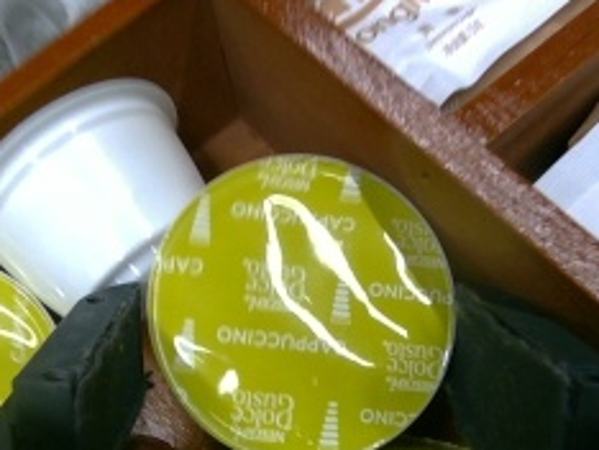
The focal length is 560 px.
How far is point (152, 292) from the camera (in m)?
0.09
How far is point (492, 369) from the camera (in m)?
0.08
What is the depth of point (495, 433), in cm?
7.6
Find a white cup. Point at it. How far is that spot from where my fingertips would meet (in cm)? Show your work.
Where the fingertips would meet: at (288, 315), depth ≈ 11.2 cm
White cup: at (85, 182), depth ≈ 9.9 cm
Ahead = object depth - fingertip depth = 9.9 - 11.2 = -1.3 cm
Right of the fingertips ≈ -3.7 cm
Down from the fingertips ≈ -2.5 cm
Straight-line distance = √(ahead² + right² + down²) = √((-1.3)² + (-3.7)² + (-2.5)²) = 4.7 cm
